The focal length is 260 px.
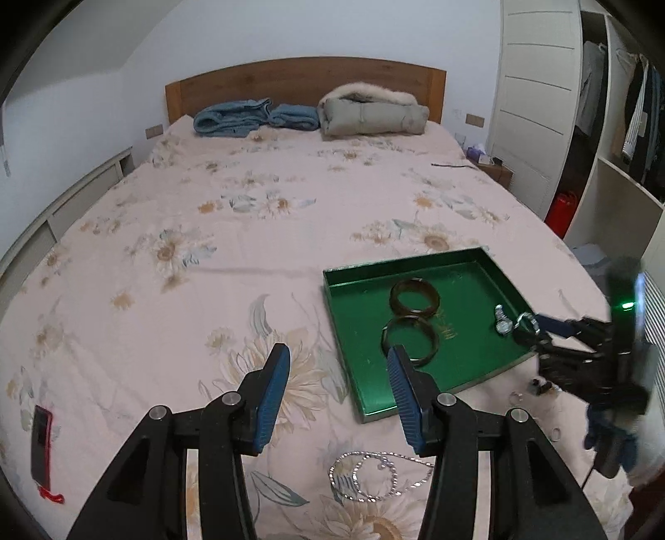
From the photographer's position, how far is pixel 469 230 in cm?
52.7

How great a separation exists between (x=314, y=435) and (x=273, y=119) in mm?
1325

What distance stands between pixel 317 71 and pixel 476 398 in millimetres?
1692

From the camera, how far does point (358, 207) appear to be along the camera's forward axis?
576 millimetres

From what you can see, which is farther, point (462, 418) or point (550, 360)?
point (550, 360)

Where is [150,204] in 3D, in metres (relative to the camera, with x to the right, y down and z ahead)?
(-0.607, -0.251, 0.637)

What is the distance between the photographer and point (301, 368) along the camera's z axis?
0.288 meters

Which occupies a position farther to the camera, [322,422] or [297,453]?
[322,422]

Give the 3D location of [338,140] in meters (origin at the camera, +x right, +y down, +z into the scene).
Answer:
(0.004, -0.656, 1.051)

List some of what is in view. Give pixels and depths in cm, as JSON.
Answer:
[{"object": "watch", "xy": [502, 322], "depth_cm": 32.1}, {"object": "floral bedspread", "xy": [208, 233], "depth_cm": 49.8}]

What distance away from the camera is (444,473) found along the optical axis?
4.7 centimetres

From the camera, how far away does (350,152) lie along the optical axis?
93.1 cm

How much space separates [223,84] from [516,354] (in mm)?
1852

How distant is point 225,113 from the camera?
3.382 feet

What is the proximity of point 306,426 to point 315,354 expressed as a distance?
0.299 feet

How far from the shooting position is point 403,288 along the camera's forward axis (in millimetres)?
384

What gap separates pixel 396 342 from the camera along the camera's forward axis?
31.9cm

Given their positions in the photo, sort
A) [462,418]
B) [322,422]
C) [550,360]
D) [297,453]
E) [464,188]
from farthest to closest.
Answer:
[464,188] → [322,422] → [297,453] → [550,360] → [462,418]
